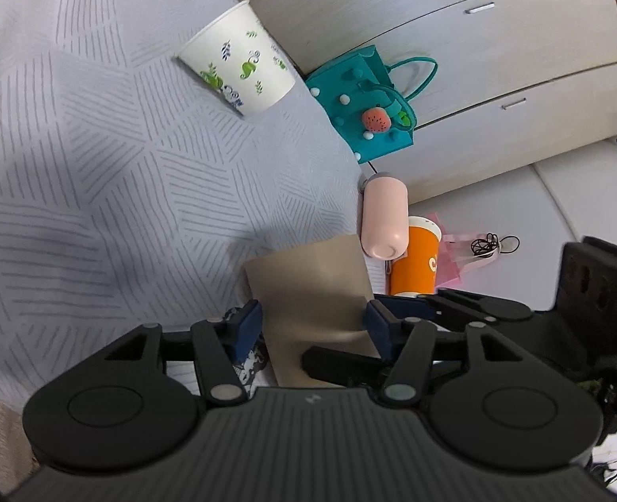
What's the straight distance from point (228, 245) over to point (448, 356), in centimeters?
about 14.6 cm

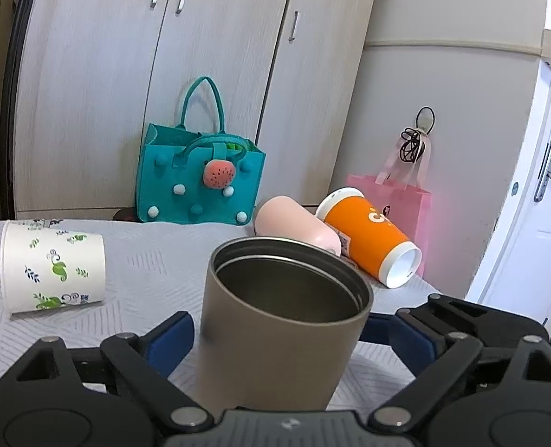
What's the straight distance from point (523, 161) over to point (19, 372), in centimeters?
about 95.3 cm

